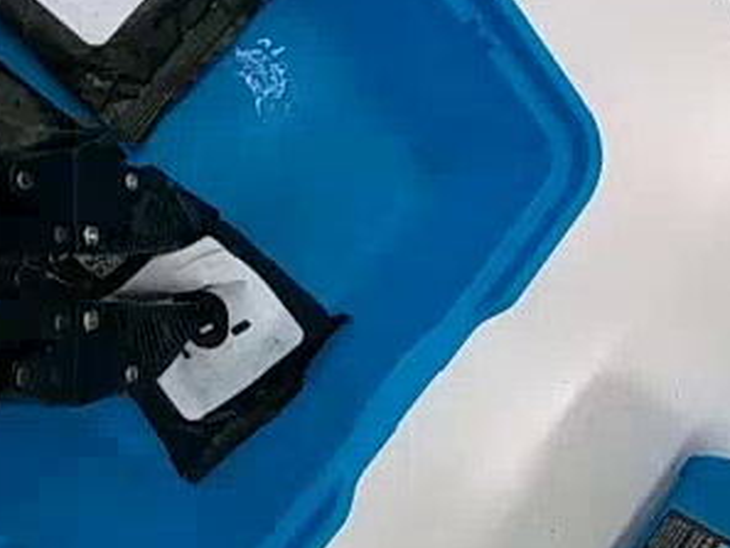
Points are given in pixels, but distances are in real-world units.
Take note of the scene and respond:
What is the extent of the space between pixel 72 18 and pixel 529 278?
17.7cm

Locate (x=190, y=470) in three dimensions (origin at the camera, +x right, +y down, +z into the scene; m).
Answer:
(-0.064, 0.073, 0.195)

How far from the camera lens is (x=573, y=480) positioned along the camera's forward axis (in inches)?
12.02

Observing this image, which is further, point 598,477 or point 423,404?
point 598,477

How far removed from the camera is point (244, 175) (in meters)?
0.220

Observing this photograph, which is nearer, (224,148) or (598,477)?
(224,148)

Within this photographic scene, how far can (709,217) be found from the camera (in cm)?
32.3

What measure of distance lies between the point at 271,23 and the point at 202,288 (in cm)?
11.4

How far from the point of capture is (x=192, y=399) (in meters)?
0.192

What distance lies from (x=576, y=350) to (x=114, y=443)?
23.6 centimetres

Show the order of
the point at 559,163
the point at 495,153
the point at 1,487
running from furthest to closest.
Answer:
the point at 495,153
the point at 559,163
the point at 1,487

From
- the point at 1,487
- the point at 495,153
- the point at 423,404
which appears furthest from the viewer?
the point at 423,404

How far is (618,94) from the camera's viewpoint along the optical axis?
0.289 metres

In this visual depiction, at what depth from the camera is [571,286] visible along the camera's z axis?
0.954 feet

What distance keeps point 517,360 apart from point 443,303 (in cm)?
11.2

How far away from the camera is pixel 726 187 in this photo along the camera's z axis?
0.326 meters

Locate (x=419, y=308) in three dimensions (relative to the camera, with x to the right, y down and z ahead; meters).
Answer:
(0.020, 0.013, 0.197)

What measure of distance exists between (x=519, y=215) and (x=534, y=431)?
0.493ft

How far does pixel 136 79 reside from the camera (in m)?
0.191

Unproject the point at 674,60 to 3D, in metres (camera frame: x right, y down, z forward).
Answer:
(0.176, -0.122, 0.301)

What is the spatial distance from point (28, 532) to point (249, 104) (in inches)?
6.60

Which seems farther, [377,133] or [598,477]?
[598,477]

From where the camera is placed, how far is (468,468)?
278 millimetres
